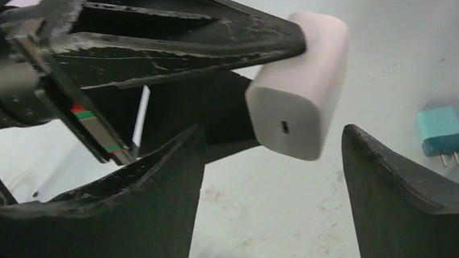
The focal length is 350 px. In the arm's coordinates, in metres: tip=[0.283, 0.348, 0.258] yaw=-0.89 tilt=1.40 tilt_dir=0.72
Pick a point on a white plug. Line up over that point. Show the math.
White plug: at (295, 87)
Where the gripper would land: (271, 133)
Offset right in the image ≈ 0.016 m
Offset up in the image ≈ 0.001 m
Image right, in the arm's axes = (cos(yaw), sin(yaw)) = (cos(-0.89), sin(-0.89)) = (0.629, -0.777)
Image up, in the arm's axes = (-sin(yaw), cos(yaw)) = (0.777, 0.629)
Move = offset right · image right + offset up · image up = 0.016 · (0.629, -0.777) + 0.001 · (0.777, 0.629) = (0.011, -0.012) m
Goal = tip + move = (0.283, 0.348) + (0.011, -0.012) = (0.294, 0.336) m
Length of the move = √(0.011² + (-0.012)²) = 0.016 m
Lined up before moving (within 0.02 m)? 0.016 < 0.02, so yes
